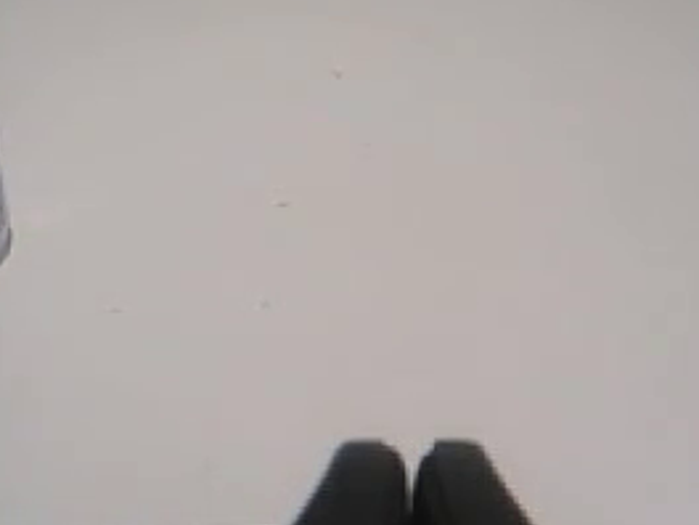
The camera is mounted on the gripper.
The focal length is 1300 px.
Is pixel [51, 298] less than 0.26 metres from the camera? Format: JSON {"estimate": false}
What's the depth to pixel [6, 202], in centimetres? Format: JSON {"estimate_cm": 46.5}
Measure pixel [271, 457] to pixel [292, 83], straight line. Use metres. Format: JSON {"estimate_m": 0.239}
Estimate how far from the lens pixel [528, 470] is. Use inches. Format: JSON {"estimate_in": 15.1}
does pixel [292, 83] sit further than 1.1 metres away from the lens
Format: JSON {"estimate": false}
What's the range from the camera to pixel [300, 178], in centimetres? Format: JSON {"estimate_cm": 51.7}
